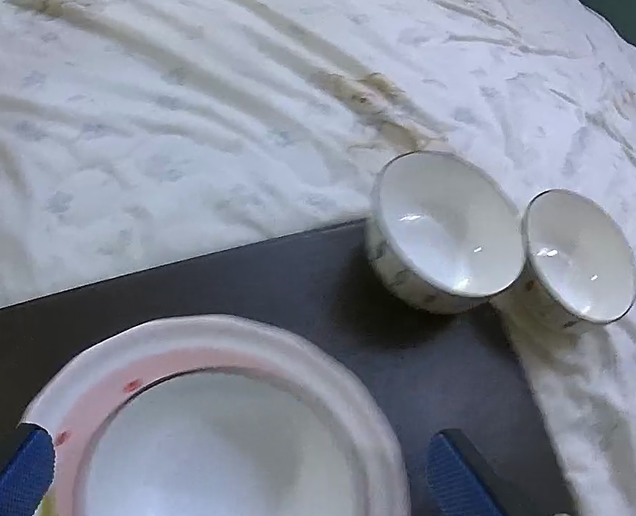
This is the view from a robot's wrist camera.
The range from the camera to the spot at column 347, row 194 is 34.3 cm.
Measured from the camera, the closer of the spot at column 390, row 454 and the spot at column 92, row 161 is the spot at column 390, row 454.
Judging by eye, the spot at column 409, row 468 is 24.4 cm from the camera.
The camera sees the spot at column 169, row 411 at a depth of 16.2 cm.
The estimated depth of the spot at column 344, row 38 from the camera is 43.4 cm.
